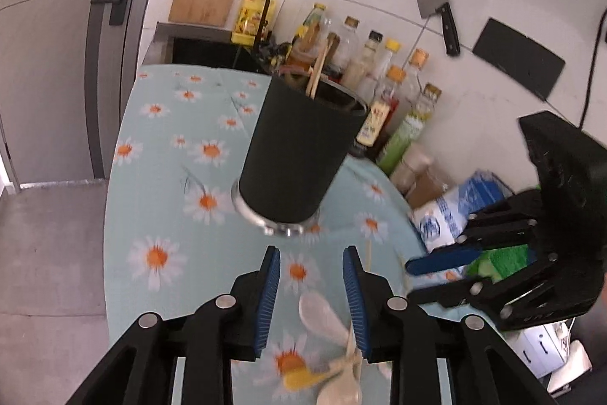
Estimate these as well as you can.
- Shooting from very close at one fixed distance, which of the white ceramic spoon at (322, 314) or the tall black utensil holder at (301, 148) would need fewer photos stitched together to cover all of it?
- the white ceramic spoon
- Could the gripper sweep through the whole right half of the photo and hit the part of the blue-white bag at (450, 211)?
- yes
- Scanning sideways across the image, starting from which edge, left or right, would the sink at (211, 48) turn up later?
- right
